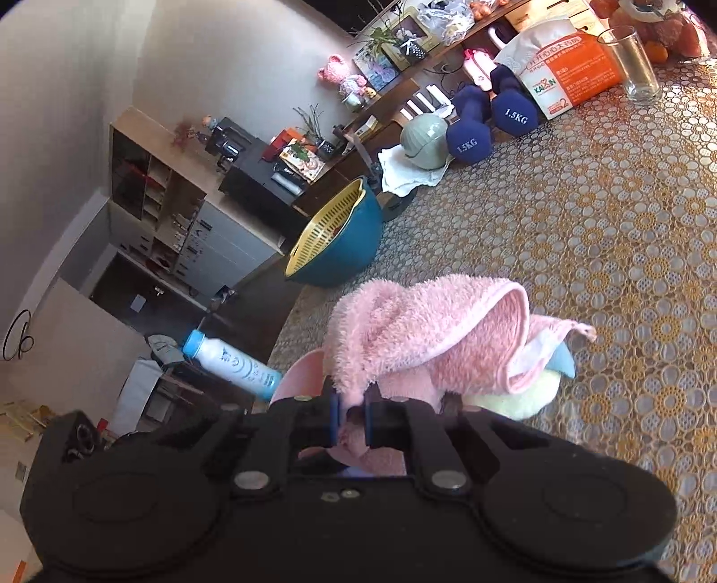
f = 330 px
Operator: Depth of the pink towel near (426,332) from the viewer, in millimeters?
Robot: 134mm
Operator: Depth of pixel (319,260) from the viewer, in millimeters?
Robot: 434mm
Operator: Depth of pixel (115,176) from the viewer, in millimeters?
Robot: 2951mm
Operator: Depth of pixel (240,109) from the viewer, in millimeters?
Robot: 2124mm
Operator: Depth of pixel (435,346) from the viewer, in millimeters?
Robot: 133mm
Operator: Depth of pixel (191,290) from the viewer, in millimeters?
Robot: 4656mm
